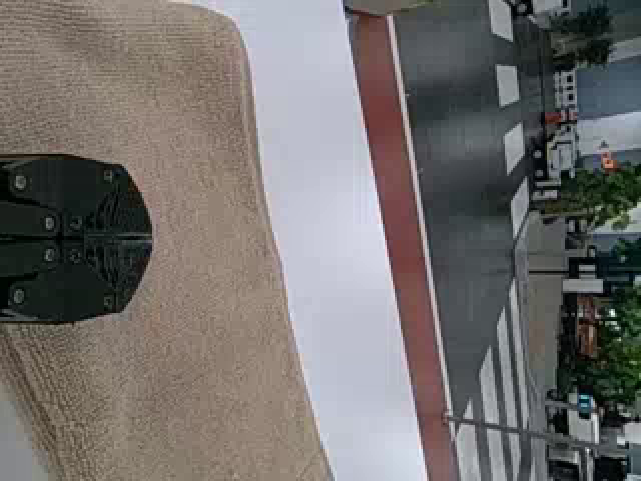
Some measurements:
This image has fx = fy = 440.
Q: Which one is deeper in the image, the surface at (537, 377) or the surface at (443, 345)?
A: The surface at (537, 377) is further.
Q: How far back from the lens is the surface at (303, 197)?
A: About 0.38 m.
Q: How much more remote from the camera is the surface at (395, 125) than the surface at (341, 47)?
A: Around 2.42 m deeper.
